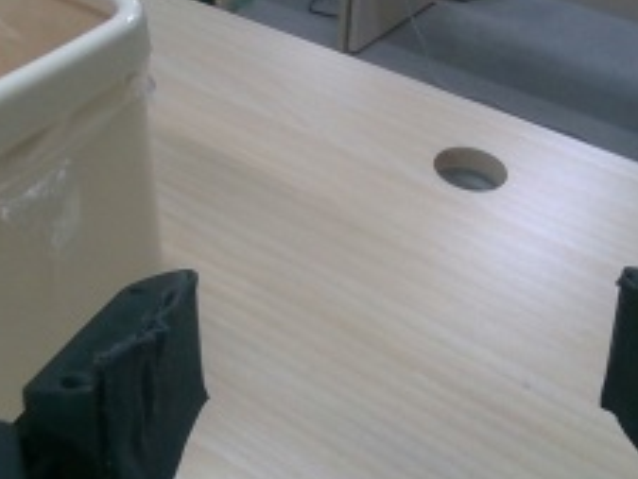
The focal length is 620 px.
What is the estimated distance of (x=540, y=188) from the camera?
1.320 feet

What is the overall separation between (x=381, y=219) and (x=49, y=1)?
20.5 cm

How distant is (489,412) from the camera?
0.276 metres

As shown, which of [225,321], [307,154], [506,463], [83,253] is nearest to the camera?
[83,253]

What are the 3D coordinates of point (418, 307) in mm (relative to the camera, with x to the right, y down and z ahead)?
(53, 36, 320)

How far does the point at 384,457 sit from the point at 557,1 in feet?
7.953

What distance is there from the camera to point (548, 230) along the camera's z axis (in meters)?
0.371

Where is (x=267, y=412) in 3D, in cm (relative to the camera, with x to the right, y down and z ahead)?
(-2.2, 7.7, 27.1)

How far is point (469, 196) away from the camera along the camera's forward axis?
0.391 meters

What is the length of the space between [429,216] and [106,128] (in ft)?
0.694

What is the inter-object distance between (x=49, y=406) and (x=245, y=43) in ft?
1.622

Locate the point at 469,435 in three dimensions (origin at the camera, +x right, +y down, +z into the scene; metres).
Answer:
(0.067, 0.087, 0.267)

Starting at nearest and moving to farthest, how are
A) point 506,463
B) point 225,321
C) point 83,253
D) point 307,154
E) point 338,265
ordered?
point 83,253, point 506,463, point 225,321, point 338,265, point 307,154

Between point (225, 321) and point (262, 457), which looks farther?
point (225, 321)

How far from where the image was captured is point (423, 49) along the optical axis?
1.935 m

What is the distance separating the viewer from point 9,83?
180mm

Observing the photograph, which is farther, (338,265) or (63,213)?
(338,265)

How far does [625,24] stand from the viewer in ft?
7.211

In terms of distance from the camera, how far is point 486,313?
1.049ft

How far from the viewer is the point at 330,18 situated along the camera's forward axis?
6.644ft

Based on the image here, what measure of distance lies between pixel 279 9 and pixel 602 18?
3.842 feet

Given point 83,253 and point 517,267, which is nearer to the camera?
point 83,253

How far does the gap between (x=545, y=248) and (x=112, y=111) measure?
0.254 meters
